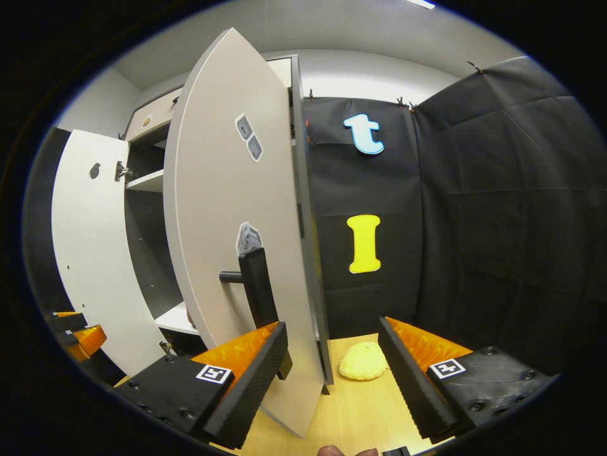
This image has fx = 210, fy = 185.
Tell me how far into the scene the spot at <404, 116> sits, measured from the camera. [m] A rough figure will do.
roughly 0.97 meters
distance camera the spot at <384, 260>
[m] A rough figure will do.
roughly 1.00 meters
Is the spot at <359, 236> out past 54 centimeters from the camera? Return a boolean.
true
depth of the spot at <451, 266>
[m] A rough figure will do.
roughly 0.79 meters
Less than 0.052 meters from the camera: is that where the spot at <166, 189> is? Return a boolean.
false
